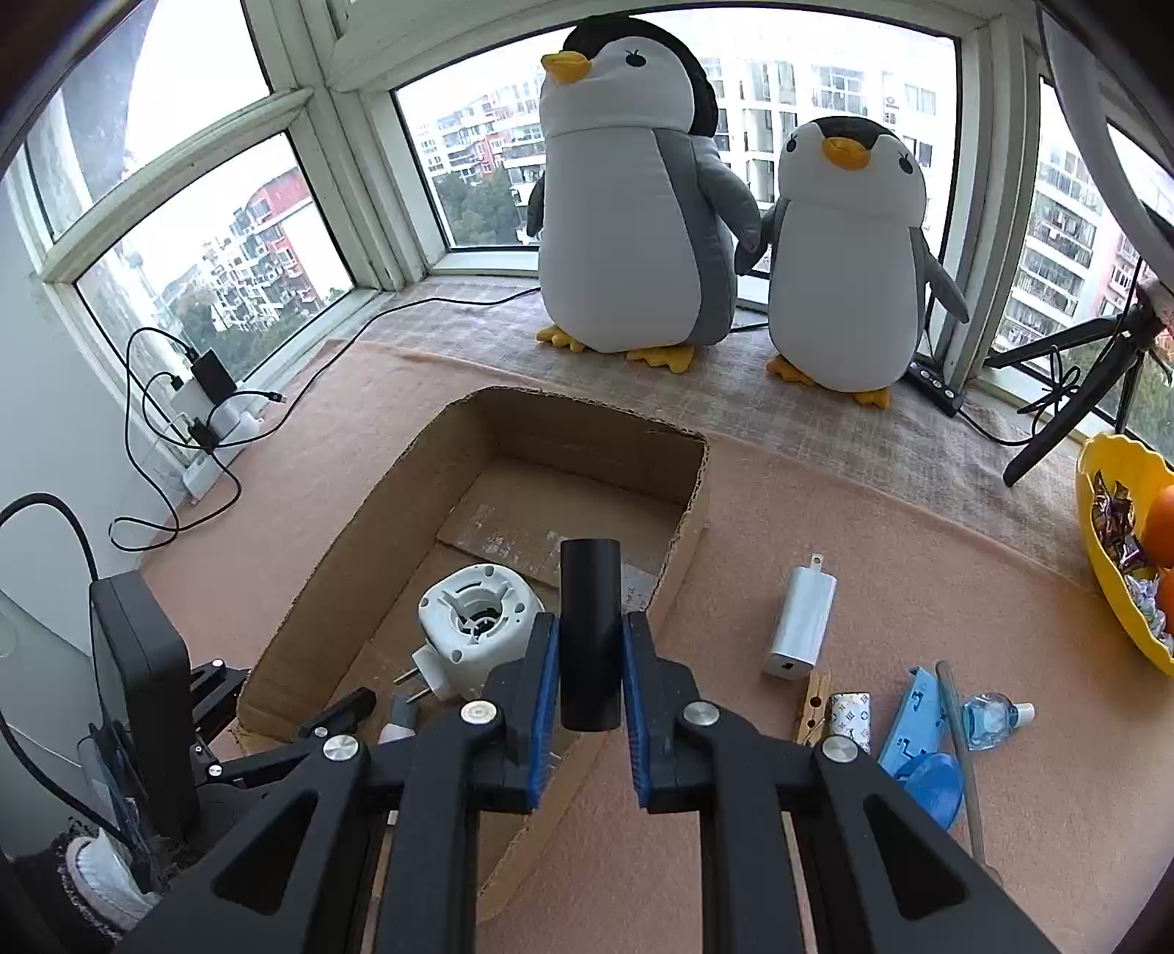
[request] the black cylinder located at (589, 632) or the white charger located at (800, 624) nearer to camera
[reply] The black cylinder
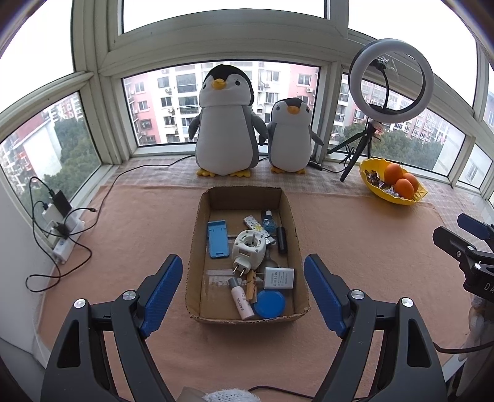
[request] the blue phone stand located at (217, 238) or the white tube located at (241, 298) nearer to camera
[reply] The white tube
